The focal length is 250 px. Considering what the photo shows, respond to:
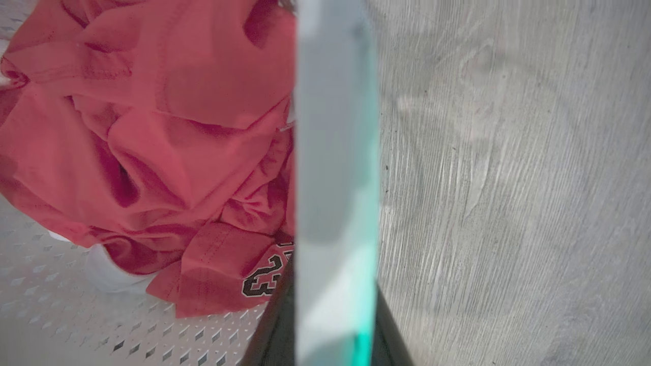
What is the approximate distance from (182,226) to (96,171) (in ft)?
0.236

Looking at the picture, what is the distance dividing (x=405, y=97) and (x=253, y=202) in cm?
18.5

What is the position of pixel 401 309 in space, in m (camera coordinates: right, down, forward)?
(0.099, 0.161, 0.312)

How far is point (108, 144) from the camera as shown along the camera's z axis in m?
0.169

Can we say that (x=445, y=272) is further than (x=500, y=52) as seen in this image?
Yes

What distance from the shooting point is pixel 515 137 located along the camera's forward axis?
0.251 meters

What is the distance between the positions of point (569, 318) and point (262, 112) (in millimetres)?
405

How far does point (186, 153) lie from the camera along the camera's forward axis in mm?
166

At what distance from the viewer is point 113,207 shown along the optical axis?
186 mm

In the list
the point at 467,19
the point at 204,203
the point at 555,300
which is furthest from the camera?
the point at 555,300

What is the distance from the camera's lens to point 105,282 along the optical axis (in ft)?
0.674

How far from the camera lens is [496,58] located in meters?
0.238

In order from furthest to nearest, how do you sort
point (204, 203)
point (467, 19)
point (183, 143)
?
point (467, 19) > point (204, 203) > point (183, 143)

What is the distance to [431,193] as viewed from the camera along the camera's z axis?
0.277 meters

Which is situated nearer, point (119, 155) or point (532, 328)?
point (119, 155)

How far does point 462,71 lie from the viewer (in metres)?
0.246

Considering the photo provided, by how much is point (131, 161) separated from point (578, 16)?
406 mm

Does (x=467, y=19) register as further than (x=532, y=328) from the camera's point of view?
No

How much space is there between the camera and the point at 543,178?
25.4 centimetres

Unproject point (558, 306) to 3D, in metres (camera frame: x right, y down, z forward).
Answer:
(0.274, 0.145, 0.275)

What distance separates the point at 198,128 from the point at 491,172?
10.98 inches

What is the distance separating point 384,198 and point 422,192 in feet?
0.140

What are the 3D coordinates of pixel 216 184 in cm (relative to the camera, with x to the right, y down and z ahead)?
(-7.7, 0.3, 18.3)
